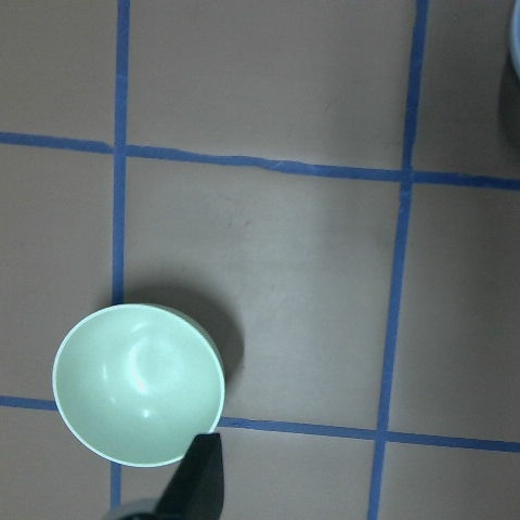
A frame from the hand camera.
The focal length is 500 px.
The bowl near (x=139, y=376) lies at roughly 0.447 m from the camera.
The width across the bowl near (x=139, y=376) works out to 0.133 m.
